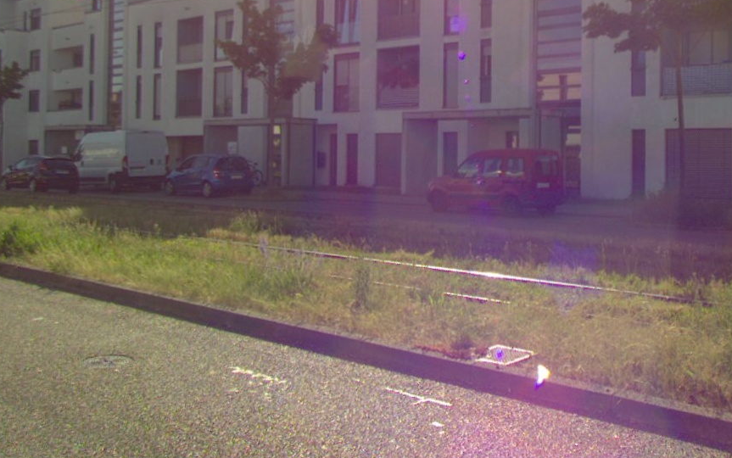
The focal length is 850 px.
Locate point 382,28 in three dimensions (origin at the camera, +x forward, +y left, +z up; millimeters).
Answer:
(35333, -705, 8236)

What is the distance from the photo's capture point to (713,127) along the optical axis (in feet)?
81.8

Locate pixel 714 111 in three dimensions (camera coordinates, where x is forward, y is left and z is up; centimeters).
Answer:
(2485, -1073, 346)

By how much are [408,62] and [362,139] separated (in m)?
4.10

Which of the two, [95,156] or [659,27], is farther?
[95,156]

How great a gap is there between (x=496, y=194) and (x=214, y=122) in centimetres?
2537

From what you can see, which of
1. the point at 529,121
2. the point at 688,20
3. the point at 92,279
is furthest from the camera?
the point at 529,121

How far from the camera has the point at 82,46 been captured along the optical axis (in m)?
57.0

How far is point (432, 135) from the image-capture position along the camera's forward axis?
30961 millimetres

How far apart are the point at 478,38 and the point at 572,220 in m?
12.6

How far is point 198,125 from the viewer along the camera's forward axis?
45157mm

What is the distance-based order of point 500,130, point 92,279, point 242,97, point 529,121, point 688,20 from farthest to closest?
1. point 242,97
2. point 500,130
3. point 529,121
4. point 688,20
5. point 92,279

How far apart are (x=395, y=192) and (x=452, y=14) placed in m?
7.49

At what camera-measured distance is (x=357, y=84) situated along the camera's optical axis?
3660 centimetres

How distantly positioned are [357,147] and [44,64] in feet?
110

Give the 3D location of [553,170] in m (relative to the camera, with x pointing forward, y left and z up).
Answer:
(21.50, -4.86, 1.43)

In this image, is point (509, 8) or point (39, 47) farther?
point (39, 47)

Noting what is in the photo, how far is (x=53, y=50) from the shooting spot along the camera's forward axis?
60.8 m

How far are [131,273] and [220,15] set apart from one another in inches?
1436

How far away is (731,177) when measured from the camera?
24744 millimetres

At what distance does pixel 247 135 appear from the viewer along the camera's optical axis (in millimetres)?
42139

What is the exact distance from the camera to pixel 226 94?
143 ft
